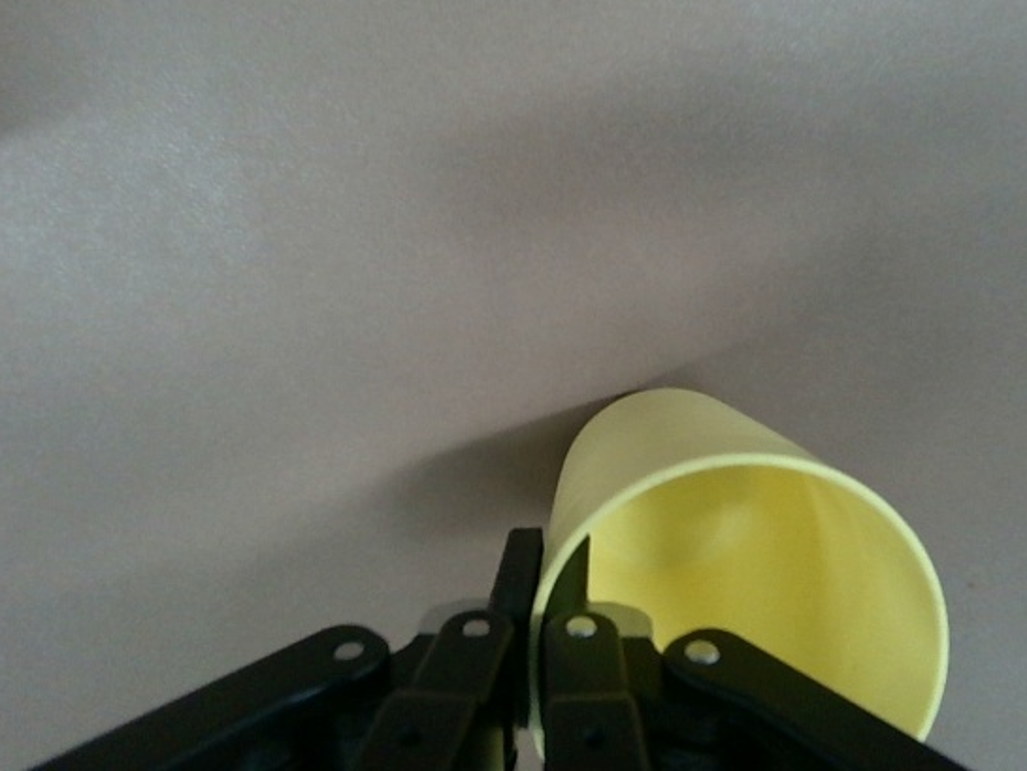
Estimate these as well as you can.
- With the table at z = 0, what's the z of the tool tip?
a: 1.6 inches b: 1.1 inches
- a
